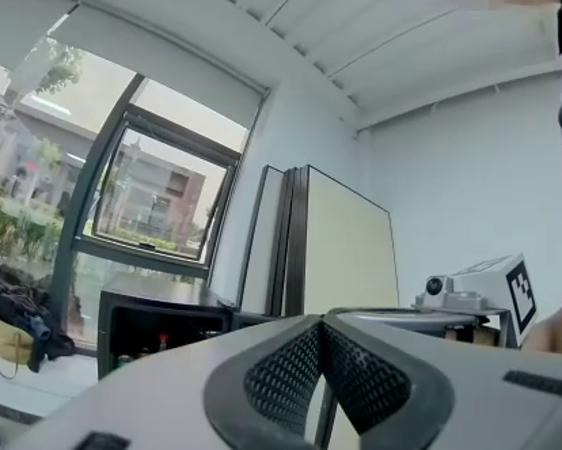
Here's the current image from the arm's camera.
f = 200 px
camera to the tall cream cabinet located at x=340, y=256 distance pls
106cm
How far back from the lens is the point at x=136, y=230?
129cm
Depth to the point at x=459, y=63, please.
98cm
what depth is the point at x=174, y=82 at
122cm
Need the farther of the point at x=295, y=292 and the point at x=197, y=186 from the camera.
the point at x=197, y=186
